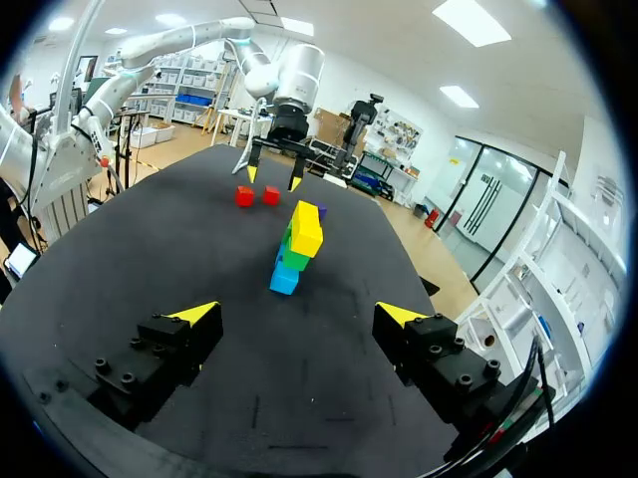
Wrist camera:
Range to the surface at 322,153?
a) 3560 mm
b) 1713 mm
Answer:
a
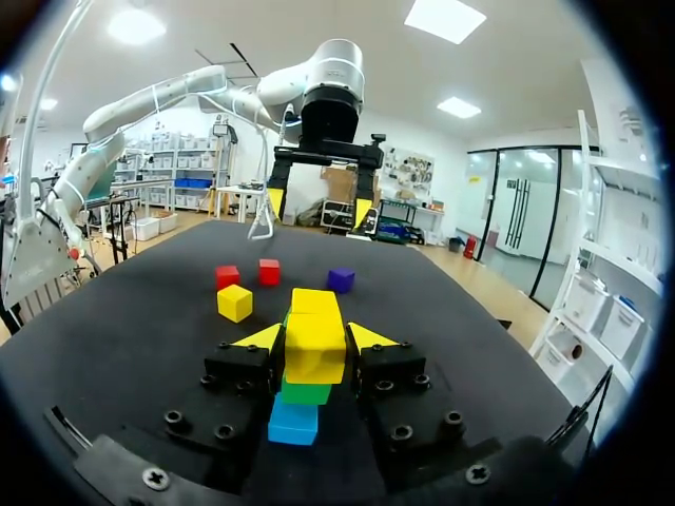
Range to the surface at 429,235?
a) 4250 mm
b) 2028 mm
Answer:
a
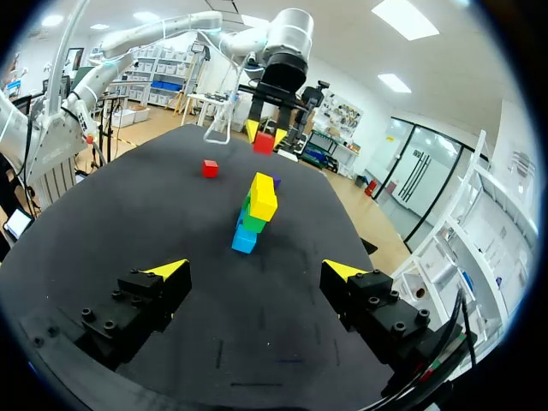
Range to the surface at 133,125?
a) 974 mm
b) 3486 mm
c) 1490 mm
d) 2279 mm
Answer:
d
